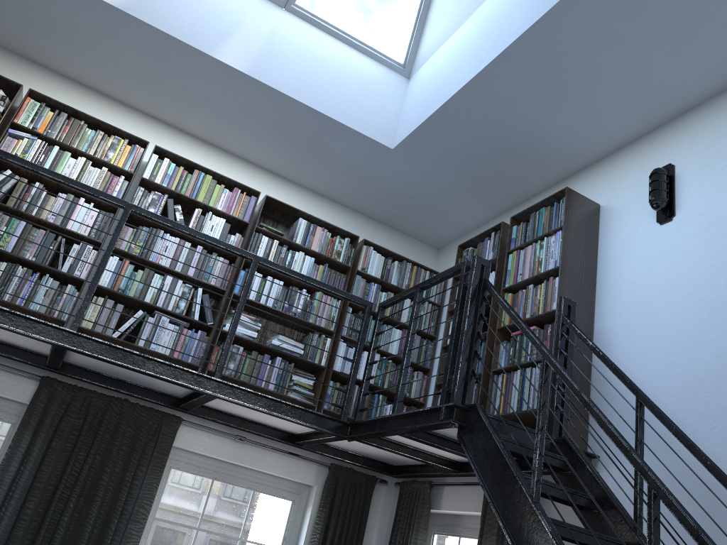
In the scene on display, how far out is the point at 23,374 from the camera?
13.1 feet

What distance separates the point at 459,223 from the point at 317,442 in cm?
223

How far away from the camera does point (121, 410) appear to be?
416cm

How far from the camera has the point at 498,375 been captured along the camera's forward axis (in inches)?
156

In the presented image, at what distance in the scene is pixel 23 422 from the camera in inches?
154

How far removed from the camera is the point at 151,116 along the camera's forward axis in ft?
16.5

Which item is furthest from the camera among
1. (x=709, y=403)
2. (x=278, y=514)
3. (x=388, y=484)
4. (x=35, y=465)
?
(x=388, y=484)

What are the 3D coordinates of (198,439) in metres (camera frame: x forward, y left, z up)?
(4.42, 1.16, -1.35)

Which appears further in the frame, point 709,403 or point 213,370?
point 213,370

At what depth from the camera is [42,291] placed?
13.2ft

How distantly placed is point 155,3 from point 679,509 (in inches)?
159

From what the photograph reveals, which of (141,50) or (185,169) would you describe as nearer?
(141,50)

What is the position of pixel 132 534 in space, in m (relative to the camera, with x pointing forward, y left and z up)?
(3.95, 1.45, -1.80)

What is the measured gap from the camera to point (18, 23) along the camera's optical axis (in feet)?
14.3

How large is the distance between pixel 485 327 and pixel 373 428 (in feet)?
4.66

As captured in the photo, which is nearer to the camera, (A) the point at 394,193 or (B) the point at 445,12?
(B) the point at 445,12

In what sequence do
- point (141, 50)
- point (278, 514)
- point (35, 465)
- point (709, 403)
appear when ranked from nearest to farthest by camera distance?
1. point (709, 403)
2. point (35, 465)
3. point (141, 50)
4. point (278, 514)

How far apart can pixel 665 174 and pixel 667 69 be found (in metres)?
0.59

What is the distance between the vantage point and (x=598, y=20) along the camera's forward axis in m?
3.34

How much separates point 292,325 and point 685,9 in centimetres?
333

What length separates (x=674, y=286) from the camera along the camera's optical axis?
3.34 m

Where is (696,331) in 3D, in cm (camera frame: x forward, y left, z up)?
(311, -164, -42)

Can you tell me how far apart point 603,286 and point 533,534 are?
185cm
